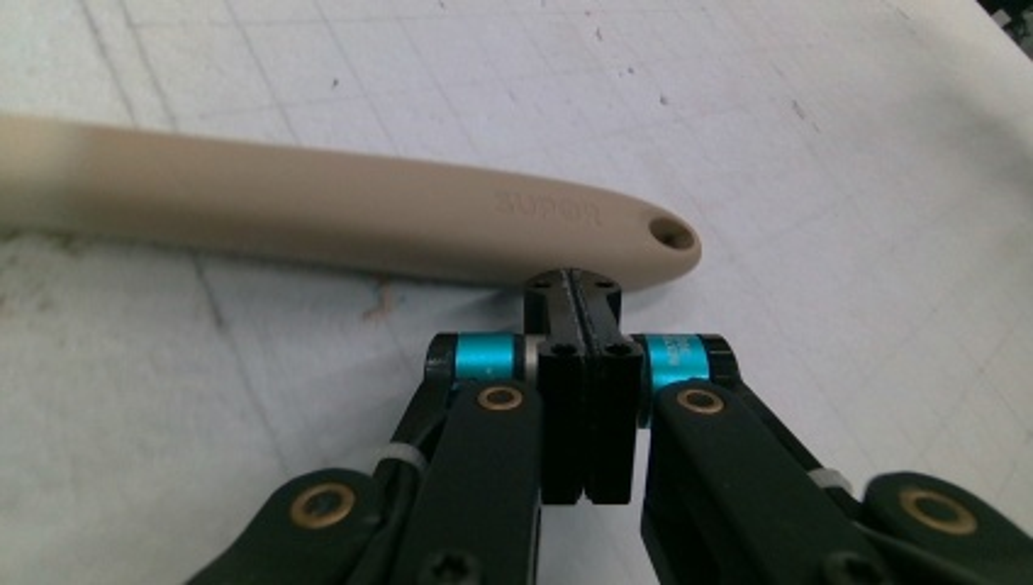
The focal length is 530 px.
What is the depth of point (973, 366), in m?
0.181
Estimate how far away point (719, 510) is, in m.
0.051
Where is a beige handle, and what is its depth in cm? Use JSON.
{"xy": [378, 213], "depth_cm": 9.2}
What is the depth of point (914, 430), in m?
0.152
